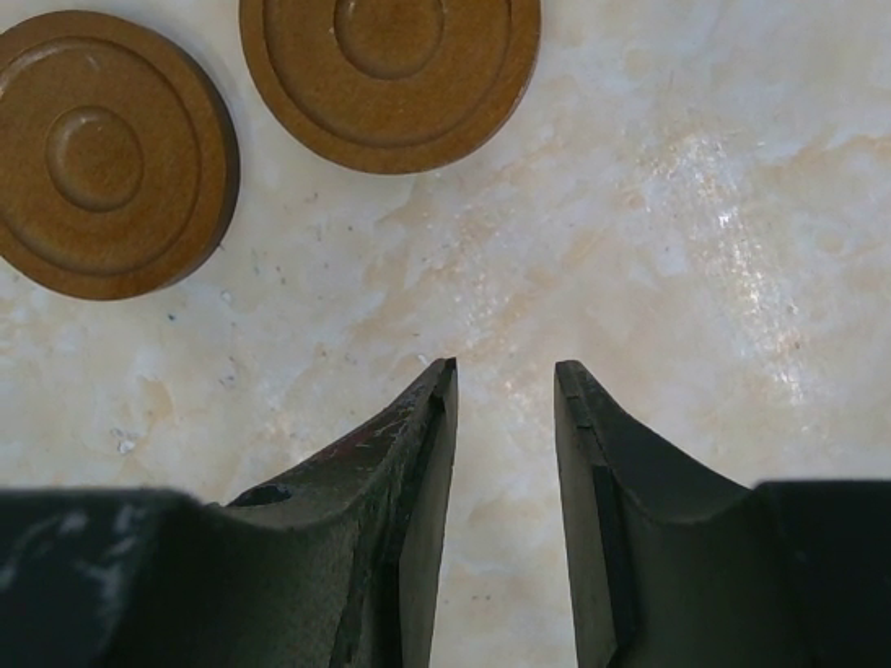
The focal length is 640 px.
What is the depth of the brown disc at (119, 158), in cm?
24.0
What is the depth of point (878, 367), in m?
0.24
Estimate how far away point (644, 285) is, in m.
0.24
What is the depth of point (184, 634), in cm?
3.4
